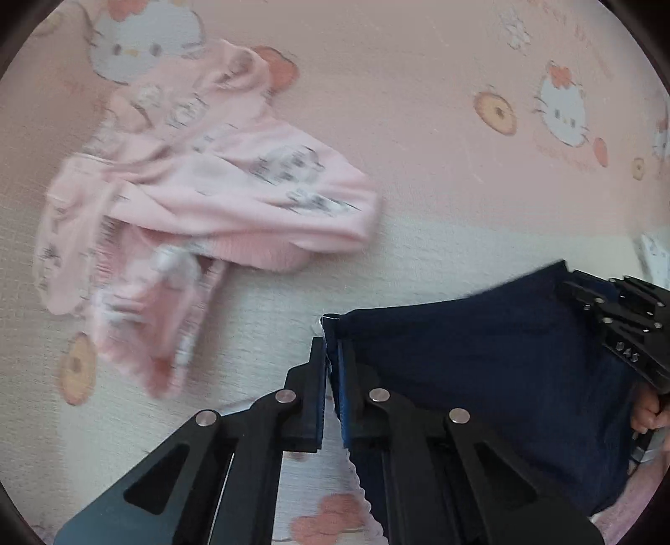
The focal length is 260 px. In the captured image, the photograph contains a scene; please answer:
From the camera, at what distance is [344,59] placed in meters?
0.13

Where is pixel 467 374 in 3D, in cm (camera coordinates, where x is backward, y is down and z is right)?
(-12.2, 5.2, 7.4)

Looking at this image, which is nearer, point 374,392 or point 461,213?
point 374,392

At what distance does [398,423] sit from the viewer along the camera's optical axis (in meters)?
0.06

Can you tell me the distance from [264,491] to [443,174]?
0.16 meters

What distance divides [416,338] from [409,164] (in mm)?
92

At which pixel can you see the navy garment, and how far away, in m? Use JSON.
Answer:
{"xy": [482, 361], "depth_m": 0.124}

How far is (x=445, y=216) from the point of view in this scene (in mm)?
126

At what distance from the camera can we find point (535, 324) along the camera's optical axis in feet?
0.41

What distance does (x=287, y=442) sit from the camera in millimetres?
62

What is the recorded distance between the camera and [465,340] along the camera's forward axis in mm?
126

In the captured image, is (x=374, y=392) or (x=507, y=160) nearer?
(x=374, y=392)

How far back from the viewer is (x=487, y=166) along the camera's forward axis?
128 mm

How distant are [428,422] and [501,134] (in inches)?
7.18

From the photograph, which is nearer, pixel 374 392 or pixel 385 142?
pixel 374 392

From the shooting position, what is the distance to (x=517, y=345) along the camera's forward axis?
0.12 meters

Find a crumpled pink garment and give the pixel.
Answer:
[201,218]

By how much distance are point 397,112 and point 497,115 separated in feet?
0.28

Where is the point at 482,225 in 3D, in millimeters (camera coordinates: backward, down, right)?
(-127, -31, 86)
